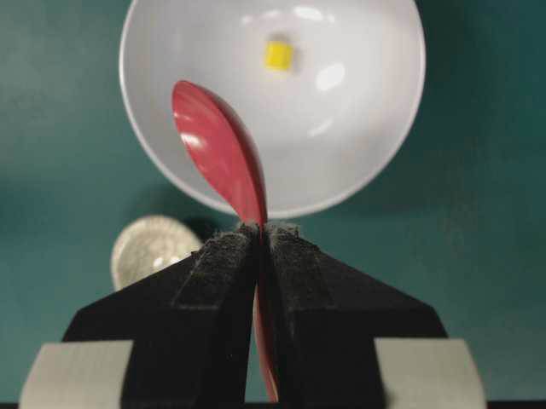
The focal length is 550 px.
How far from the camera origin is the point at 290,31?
31.7 centimetres

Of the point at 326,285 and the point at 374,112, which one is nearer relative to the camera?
the point at 326,285

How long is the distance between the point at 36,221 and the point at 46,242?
0.050ft

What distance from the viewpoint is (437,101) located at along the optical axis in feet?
1.061

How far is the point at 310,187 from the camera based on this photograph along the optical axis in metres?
0.288

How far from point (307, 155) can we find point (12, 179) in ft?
0.663

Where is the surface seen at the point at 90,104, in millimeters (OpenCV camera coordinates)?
(-113, -69, 351)

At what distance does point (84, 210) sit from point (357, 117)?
0.189 m

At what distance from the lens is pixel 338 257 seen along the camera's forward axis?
1.155 feet

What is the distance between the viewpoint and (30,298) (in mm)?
388

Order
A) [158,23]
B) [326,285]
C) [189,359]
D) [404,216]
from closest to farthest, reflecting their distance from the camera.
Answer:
[189,359] → [326,285] → [158,23] → [404,216]

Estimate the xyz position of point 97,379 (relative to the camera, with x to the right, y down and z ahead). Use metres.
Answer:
(-0.023, 0.022, 0.073)

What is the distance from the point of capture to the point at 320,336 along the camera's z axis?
0.082m

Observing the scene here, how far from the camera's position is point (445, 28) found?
314 millimetres

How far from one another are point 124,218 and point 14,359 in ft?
0.458

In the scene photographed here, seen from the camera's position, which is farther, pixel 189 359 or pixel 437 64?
pixel 437 64

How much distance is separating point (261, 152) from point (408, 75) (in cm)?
9.1

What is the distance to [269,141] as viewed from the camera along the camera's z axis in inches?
12.64

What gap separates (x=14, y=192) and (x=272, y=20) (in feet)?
0.673

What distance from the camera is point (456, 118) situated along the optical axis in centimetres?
32.4

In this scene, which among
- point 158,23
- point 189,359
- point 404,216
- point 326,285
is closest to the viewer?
point 189,359

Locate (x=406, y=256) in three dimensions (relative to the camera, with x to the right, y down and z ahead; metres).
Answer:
(0.085, 0.027, 0.346)

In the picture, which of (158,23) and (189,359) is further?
(158,23)
